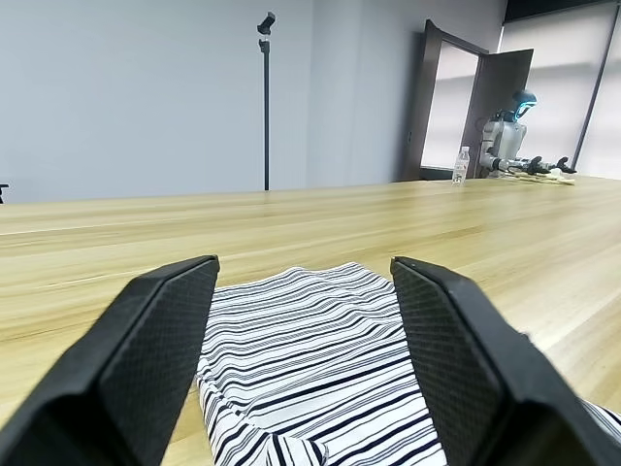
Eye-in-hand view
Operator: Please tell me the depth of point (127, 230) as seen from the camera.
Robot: 0.543 meters.
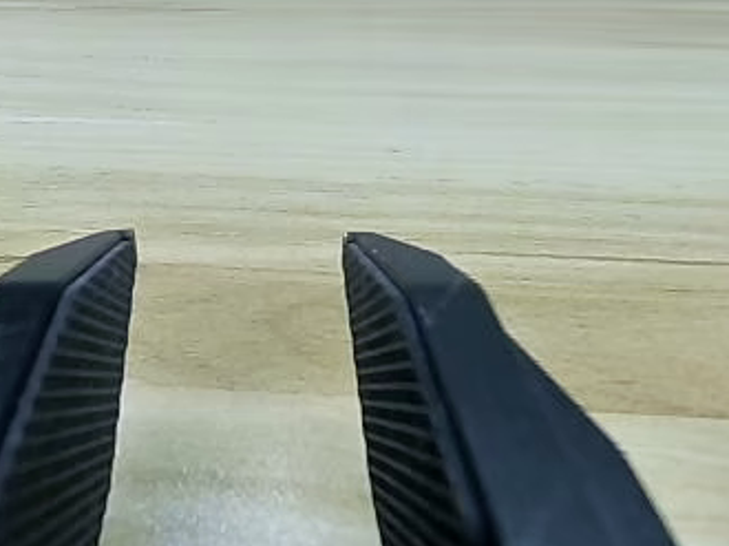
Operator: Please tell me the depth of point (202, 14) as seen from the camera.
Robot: 0.235 meters.
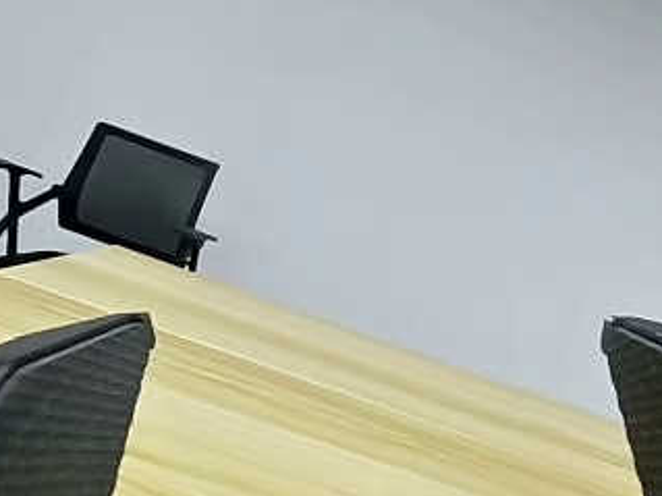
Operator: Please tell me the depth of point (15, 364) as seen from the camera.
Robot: 0.072 meters.
